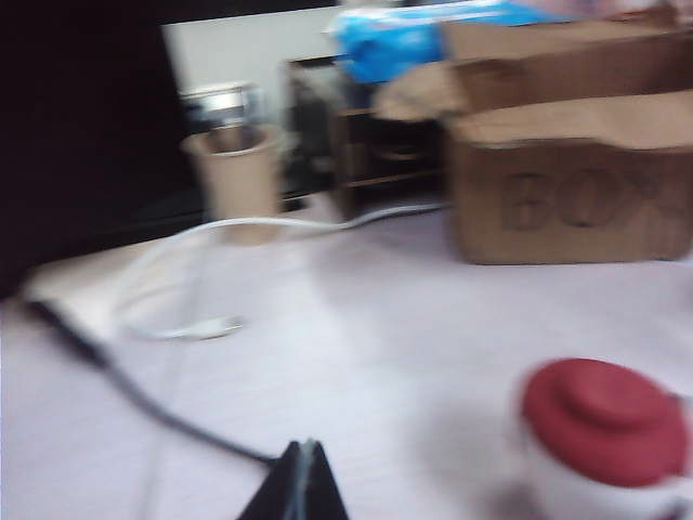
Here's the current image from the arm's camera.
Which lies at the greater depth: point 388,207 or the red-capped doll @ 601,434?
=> point 388,207
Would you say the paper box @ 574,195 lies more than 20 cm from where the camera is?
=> Yes.
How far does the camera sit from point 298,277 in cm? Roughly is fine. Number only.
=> 40
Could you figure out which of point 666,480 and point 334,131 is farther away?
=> point 334,131
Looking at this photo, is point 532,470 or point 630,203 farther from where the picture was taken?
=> point 630,203
